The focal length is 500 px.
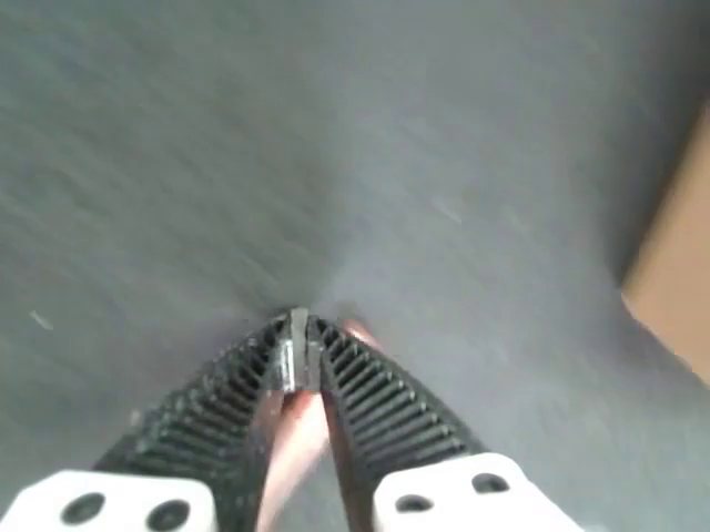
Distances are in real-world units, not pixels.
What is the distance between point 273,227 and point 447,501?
75mm

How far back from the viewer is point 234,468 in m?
0.080

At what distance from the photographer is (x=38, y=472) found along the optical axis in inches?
5.87

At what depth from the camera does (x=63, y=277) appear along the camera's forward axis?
12.4 centimetres

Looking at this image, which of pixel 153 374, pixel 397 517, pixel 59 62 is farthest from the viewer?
pixel 153 374

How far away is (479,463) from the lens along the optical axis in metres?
0.080

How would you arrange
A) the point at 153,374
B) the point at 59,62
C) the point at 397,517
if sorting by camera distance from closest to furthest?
the point at 397,517
the point at 59,62
the point at 153,374

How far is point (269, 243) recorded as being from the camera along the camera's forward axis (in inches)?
4.97

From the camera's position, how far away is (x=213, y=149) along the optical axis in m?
0.116

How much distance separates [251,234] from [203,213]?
0.012 m

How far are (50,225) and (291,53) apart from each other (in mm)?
71

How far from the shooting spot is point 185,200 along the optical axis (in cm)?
12.1

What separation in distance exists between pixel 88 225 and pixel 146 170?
0.021 meters

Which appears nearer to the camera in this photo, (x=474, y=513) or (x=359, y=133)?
(x=474, y=513)

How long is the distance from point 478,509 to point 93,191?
0.106 meters

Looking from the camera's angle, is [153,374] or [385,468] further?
[153,374]

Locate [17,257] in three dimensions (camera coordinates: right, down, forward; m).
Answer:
(-0.080, 0.000, 0.123)

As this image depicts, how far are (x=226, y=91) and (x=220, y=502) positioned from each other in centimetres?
8.3

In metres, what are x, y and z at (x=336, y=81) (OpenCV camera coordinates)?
(-0.002, -0.039, 0.112)

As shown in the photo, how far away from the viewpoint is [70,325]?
13.2 cm

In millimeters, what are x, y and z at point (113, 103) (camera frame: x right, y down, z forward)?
(-51, -35, 113)

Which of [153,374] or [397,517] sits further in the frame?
[153,374]

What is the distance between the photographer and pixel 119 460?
0.260 feet
